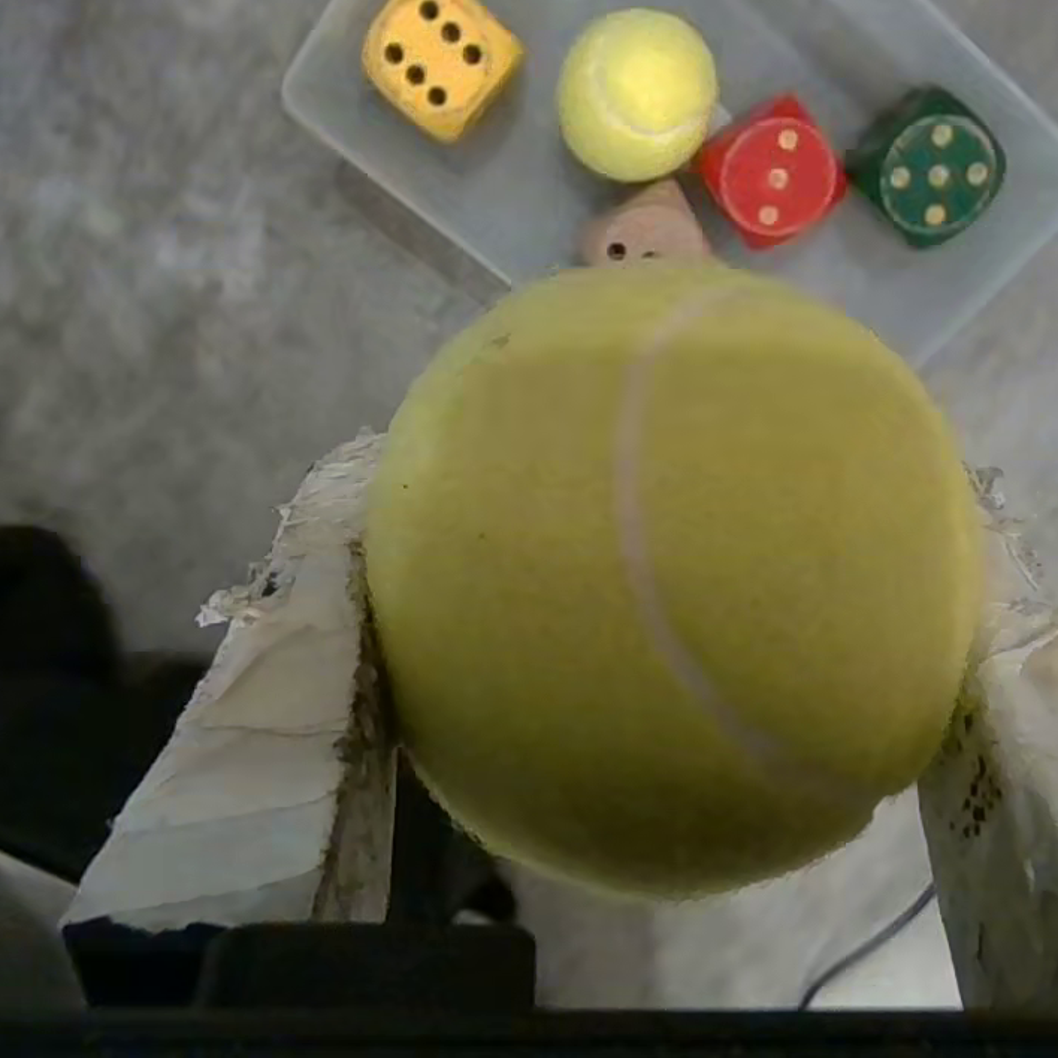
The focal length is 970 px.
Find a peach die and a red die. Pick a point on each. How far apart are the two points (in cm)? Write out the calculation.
Peach die: at (643, 230), depth ≈ 38.9 cm
Red die: at (770, 172), depth ≈ 37.9 cm
Gap in the image plane ≈ 5.3 cm
Depth gap = 38.9 − 37.9 = 1.0 cm
Straight-line distance = √(gap in the image plane² + depth gap²) = √(5.3² + 1.0²) = 5.4 cm
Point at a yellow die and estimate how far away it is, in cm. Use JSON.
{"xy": [441, 57], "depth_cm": 36.6}
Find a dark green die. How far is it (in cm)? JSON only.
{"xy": [925, 165], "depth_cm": 37.6}
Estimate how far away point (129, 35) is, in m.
0.42
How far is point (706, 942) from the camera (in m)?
0.62
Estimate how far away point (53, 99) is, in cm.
43.1
